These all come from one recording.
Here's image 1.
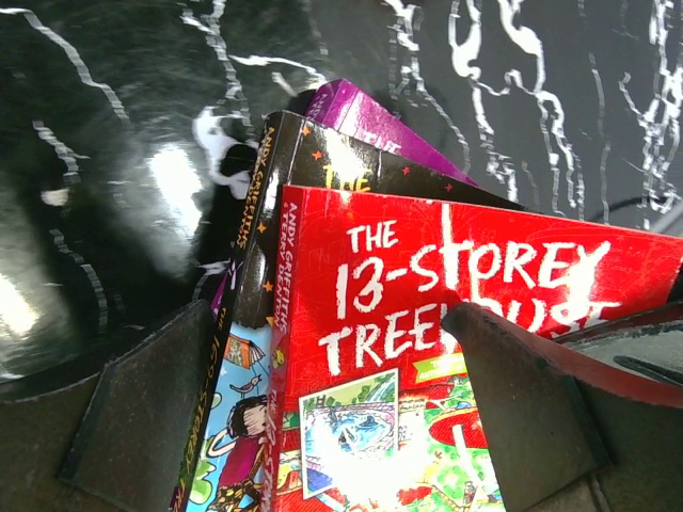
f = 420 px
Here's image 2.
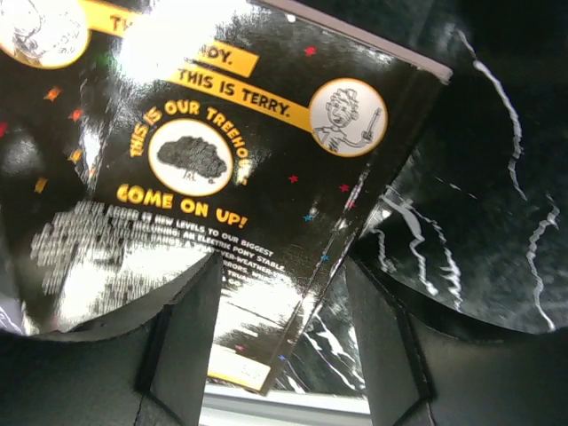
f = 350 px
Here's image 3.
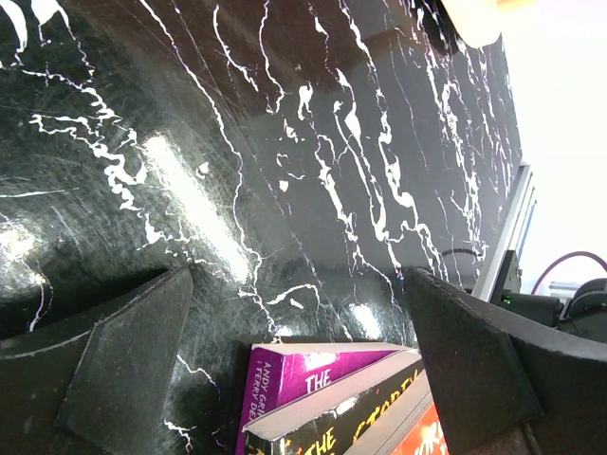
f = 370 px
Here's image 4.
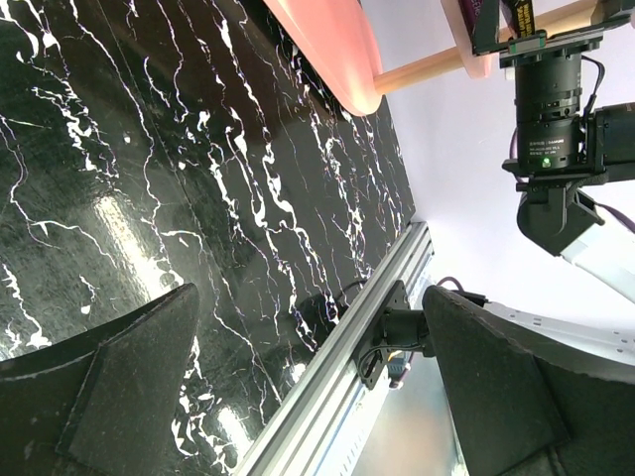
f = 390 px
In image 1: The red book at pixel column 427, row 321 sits 14.3 cm from the camera.
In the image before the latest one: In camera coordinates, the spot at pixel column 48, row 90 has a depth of 11.8 cm.
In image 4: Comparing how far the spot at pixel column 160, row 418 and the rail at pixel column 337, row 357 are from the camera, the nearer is the spot at pixel column 160, row 418.
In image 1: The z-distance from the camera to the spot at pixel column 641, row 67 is 28.0 cm.
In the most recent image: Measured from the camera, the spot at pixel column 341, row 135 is 56.0 cm away.
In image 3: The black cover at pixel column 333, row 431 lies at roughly 15.9 cm from the camera.
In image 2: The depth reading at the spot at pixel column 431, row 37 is 10.1 cm.
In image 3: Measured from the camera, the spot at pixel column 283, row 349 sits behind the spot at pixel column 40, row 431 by 11.2 cm.
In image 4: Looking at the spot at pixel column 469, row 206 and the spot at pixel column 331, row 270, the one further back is the spot at pixel column 469, row 206.
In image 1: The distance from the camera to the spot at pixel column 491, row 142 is 22.5 cm.
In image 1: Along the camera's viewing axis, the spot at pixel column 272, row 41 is 15.8 cm out.
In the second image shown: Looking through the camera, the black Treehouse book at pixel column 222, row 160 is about 12.0 cm away.
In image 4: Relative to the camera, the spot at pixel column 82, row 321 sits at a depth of 24.9 cm.
